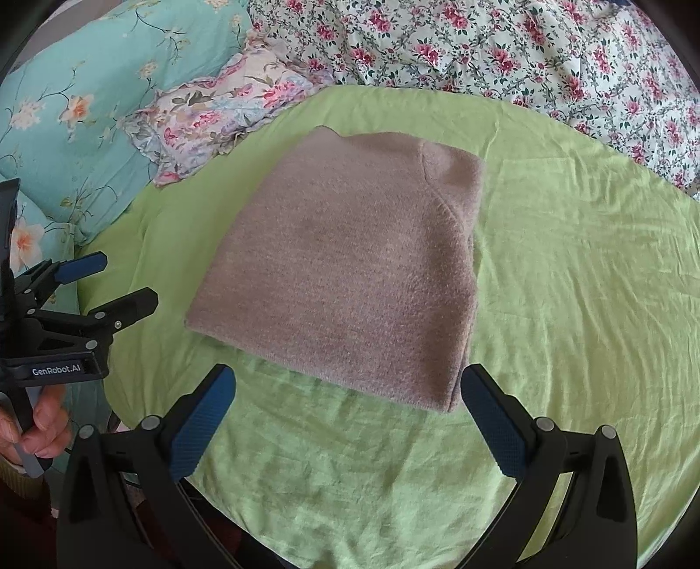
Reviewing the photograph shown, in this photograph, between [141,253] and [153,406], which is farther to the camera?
[141,253]

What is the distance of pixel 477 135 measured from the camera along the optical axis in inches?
12.68

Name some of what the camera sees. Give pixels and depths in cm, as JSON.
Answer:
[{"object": "green sheet", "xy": [569, 285], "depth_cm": 20.2}]

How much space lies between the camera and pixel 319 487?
0.151 m

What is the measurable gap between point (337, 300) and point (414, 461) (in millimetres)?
127

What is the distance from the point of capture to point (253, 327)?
7.66 inches

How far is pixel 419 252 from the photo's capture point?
19.1 cm

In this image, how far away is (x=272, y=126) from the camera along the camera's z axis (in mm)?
459

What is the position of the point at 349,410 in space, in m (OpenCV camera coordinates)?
(0.002, 0.088, 0.181)

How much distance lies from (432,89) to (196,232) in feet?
1.647

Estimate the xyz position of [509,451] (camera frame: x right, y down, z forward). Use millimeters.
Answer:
(51, 51, 62)

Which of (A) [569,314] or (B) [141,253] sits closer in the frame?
(A) [569,314]

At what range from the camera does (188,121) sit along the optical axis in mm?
399

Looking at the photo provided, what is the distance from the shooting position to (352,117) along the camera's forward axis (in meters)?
0.404

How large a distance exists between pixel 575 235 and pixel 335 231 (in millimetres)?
283

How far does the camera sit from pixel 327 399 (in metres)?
0.189

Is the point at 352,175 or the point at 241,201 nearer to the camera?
the point at 352,175

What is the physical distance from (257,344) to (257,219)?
0.112 m
